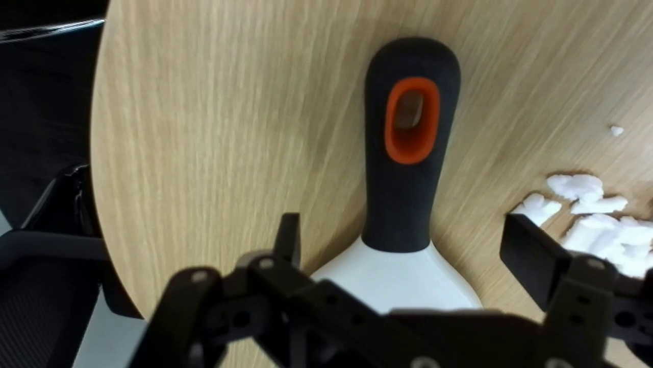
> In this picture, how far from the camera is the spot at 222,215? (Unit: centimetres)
Roughly 24.9 centimetres.
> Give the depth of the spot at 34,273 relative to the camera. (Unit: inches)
Roughly 22.3 inches.
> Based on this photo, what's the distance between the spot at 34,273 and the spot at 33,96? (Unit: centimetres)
Roughly 77.2 centimetres.
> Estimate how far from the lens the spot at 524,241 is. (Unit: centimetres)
Roughly 14.3 centimetres.
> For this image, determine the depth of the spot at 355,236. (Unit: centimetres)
Roughly 24.6 centimetres.
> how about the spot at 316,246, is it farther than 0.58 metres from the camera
No.
